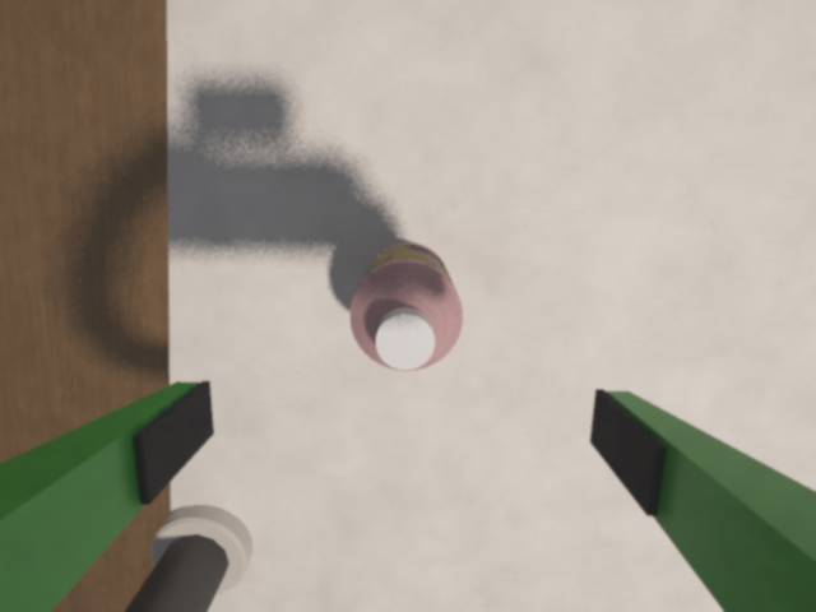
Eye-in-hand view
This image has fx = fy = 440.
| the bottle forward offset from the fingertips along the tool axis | 11.5 centimeters |
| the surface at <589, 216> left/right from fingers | Right: 14.1 centimeters |
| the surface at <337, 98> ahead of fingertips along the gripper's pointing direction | 23.0 centimeters |
